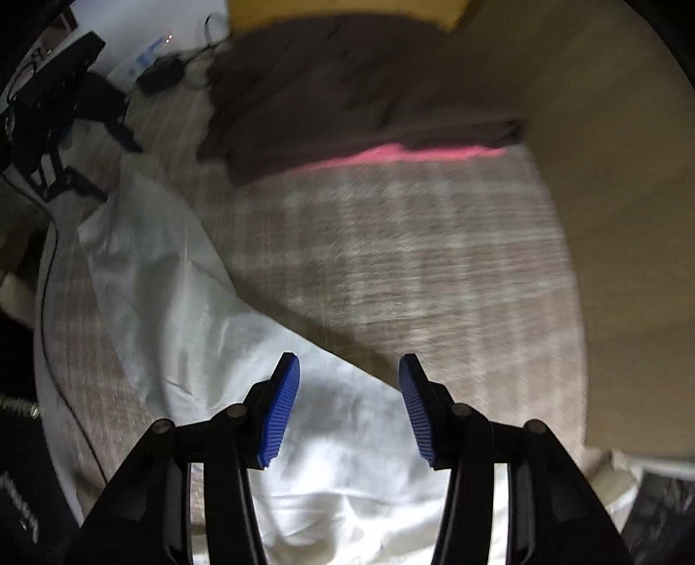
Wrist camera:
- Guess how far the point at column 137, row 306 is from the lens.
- Estimated at 0.159 metres.
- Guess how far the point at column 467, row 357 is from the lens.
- Estimated at 0.154 metres.
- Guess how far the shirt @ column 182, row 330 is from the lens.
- Estimated at 0.155 metres.
